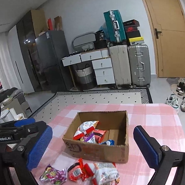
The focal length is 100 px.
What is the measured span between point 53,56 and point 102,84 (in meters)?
1.406

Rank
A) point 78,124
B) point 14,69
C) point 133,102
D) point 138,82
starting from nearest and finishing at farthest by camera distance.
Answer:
point 78,124, point 133,102, point 138,82, point 14,69

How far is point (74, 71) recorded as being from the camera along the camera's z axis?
2539 millimetres

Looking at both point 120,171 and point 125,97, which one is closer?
point 120,171

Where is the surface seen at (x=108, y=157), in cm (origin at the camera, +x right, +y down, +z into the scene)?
(5.2, 21.3, 29.0)

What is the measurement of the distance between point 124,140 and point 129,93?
5.092ft

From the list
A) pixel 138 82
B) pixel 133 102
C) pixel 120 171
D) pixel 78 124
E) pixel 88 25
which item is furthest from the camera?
pixel 88 25

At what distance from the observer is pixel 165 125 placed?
381 millimetres

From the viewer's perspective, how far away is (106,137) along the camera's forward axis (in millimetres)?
420

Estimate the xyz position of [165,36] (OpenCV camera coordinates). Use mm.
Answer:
(1717, -1357, 1721)

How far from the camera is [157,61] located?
2.066 metres

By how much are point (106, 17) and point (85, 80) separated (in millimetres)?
1483

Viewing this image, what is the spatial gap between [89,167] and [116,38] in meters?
2.023

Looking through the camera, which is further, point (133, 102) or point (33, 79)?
point (33, 79)

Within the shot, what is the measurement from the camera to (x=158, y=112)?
48.2 centimetres

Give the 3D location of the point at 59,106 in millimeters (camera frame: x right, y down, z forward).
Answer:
(-666, 286, 2006)

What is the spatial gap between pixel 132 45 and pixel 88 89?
1.393m

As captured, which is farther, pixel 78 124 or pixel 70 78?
pixel 70 78

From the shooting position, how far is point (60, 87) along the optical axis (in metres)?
2.704

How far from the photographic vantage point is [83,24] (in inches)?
88.89

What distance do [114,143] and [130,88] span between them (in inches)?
69.50

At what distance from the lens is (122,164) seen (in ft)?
0.953

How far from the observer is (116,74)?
6.713 ft
